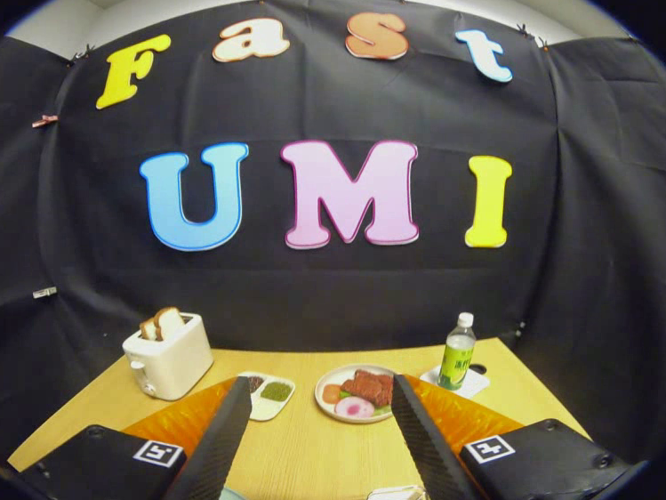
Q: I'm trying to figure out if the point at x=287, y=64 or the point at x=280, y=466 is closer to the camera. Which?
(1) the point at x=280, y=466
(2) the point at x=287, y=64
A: (1)
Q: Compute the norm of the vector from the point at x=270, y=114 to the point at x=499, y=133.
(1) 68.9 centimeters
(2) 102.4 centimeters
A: (1)
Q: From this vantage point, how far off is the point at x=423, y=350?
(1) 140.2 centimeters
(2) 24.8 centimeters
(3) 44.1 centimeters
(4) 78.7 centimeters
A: (4)
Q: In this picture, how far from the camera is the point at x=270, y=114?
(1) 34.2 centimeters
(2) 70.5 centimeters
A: (2)
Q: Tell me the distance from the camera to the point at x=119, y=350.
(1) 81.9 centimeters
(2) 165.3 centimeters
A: (1)
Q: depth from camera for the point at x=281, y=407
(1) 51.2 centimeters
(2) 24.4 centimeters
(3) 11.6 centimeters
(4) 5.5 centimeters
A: (1)
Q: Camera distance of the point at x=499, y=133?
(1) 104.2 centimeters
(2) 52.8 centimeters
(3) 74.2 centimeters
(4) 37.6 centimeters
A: (3)
